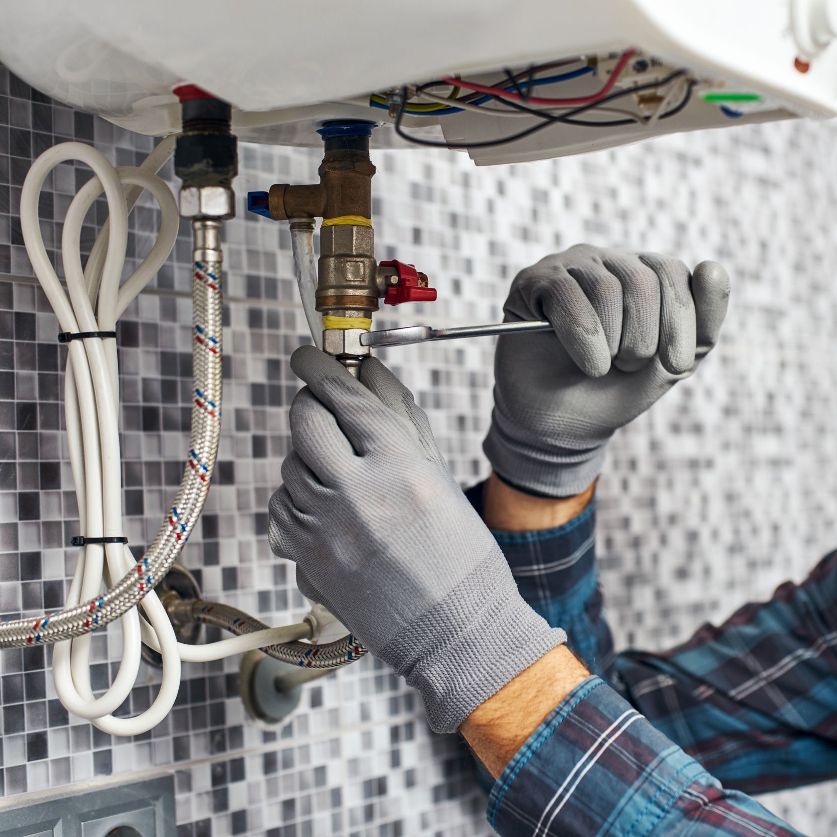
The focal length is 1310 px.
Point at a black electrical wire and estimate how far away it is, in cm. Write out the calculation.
Position in the image: (542, 117)
Edges: (399, 135), (691, 94)
Size in the image = sqrt((691 - 399)**2 + (135 - 94)**2) = 295 px
Physical size ~ 17.3 cm
Distance = focal length * physical size / size in the image = 1310 * 17.3 / 295 = 76.8 cm
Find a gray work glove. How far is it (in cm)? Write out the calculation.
Position in the image: (399, 540)
Edges: (292, 359), (486, 697)
Size in the image = sqrt((486 - 292)**2 + (697 - 359)**2) = 390 px
Physical size ~ 23.3 cm
Distance = focal length * physical size / size in the image = 1310 * 23.3 / 390 = 78.3 cm
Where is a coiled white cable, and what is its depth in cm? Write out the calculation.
Position in the image: (102, 430)
Edges: (85, 145), (135, 732)
Size in the image = sqrt((135 - 85)**2 + (732 - 145)**2) = 589 px
Physical size ~ 36.3 cm
Distance = focal length * physical size / size in the image = 1310 * 36.3 / 589 = 80.7 cm
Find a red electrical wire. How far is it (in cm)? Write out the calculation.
Position in the image: (547, 101)
Edges: (452, 103), (616, 81)
Size in the image = sqrt((616 - 452)**2 + (103 - 81)**2) = 165 px
Physical size ~ 9.2 cm
Distance = focal length * physical size / size in the image = 1310 * 9.2 / 165 = 73.0 cm
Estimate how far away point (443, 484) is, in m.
0.796
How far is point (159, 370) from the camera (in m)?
0.941
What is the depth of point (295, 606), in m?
1.016
